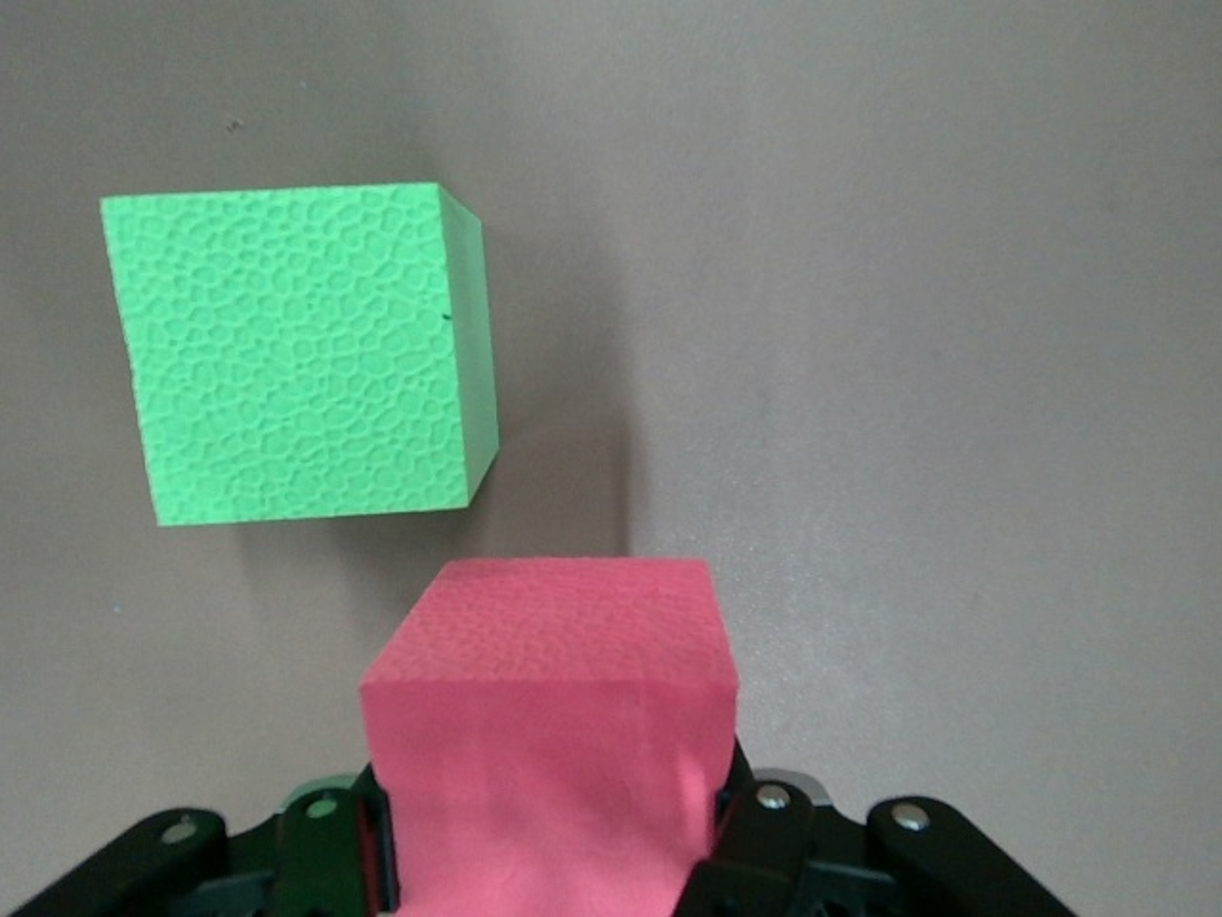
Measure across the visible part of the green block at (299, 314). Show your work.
Actual span ≈ 6.1 cm
Edge pixels: (292, 190), (312, 518)
Span in pixels = √((312 - 292)² + (518 - 190)²) = 329 px
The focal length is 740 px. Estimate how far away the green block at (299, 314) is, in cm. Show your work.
Distance = focal length · actual span / span in pixels = 740 · 6.1 / 329 = 13.7 cm
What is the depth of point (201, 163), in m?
0.18
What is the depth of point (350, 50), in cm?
18.2
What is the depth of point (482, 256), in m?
0.19
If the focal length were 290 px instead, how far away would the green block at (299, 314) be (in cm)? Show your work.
Distance = focal length · actual span / span in pixels = 290 · 6.1 / 329 = 5.4 cm
